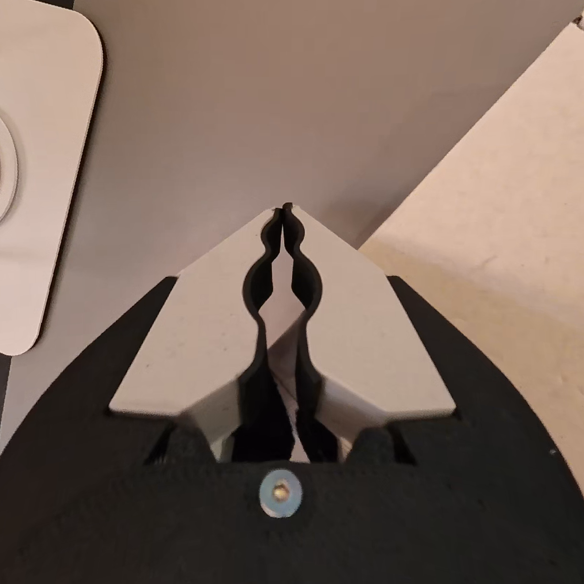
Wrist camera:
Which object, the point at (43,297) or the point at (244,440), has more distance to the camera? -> the point at (43,297)
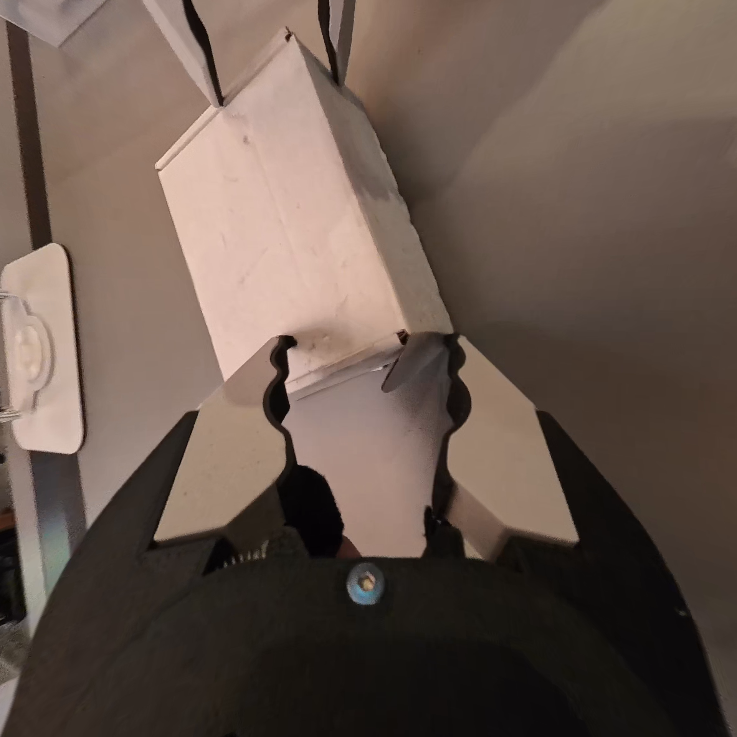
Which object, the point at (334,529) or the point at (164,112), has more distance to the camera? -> the point at (164,112)
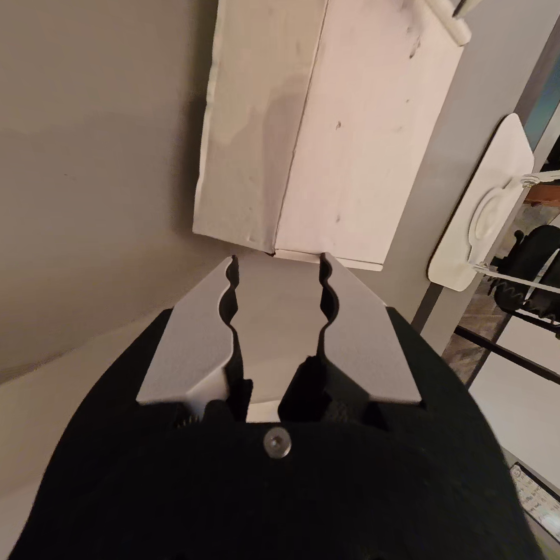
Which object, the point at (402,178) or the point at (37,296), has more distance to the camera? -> the point at (402,178)
